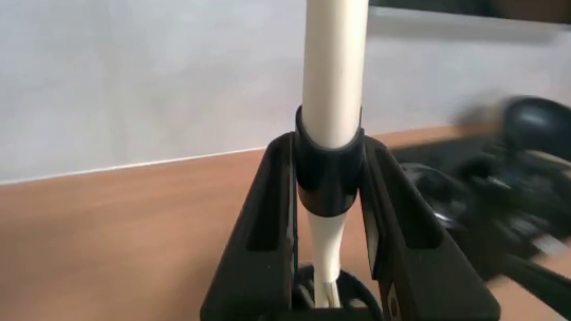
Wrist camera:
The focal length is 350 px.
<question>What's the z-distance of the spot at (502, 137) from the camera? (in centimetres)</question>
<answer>102.6</answer>
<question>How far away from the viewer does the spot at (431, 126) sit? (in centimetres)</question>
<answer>119.9</answer>
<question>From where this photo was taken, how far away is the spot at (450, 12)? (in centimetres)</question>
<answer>81.2</answer>
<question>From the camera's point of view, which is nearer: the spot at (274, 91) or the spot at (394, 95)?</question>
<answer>spot at (274, 91)</answer>
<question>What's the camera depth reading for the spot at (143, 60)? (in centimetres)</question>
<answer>62.2</answer>
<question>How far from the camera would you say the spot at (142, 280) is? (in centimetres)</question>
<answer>55.8</answer>
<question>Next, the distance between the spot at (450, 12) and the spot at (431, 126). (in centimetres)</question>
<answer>47.0</answer>
